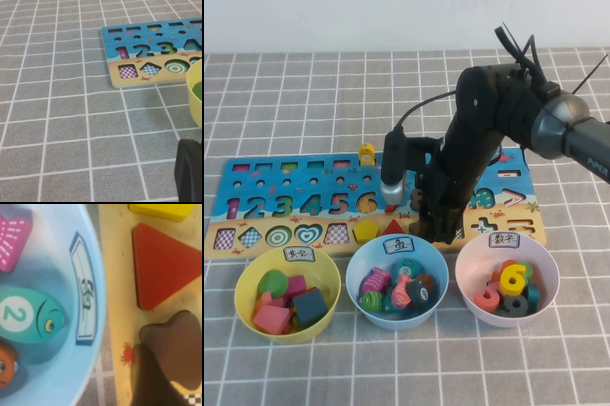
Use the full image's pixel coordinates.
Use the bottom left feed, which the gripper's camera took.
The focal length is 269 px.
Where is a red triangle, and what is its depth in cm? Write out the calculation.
Position in the image: (161, 265)
Endpoints: (136, 226), (180, 289)
Apparent size = √((180 - 136)² + (289 - 226)²) = 77 px
True size ≈ 3.3 cm
Distance from the camera = focal length · true size / apparent size = 269 · 3.3 / 77 = 11.5 cm
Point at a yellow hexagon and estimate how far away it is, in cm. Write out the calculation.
Position in the image: (161, 209)
Endpoints: (133, 212), (190, 212)
Apparent size = 190 - 133 = 57 px
True size ≈ 2.3 cm
Distance from the camera = focal length · true size / apparent size = 269 · 2.3 / 57 = 10.9 cm
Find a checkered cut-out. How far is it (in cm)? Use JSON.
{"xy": [201, 404], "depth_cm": 12.8}
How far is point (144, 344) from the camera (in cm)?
11.6
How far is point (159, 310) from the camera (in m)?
0.12
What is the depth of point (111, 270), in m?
0.12
